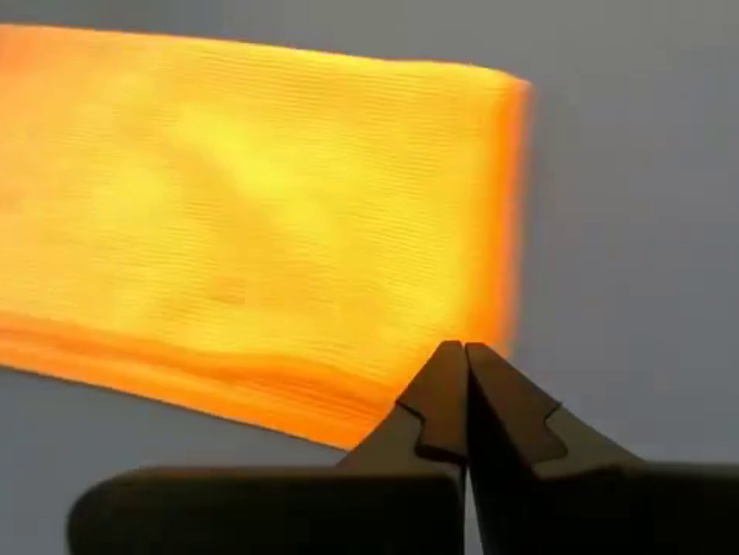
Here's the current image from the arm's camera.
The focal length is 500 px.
is the spot at pixel (701,195) further away than 10 cm from cam
Yes or no?
Yes.

Is the spot at pixel (684,85) farther from the camera than the spot at pixel (79,432), or is it the other way around?
The spot at pixel (684,85), I'd say.

Say the depth of the spot at pixel (633,262).
Approximately 17.6 cm.

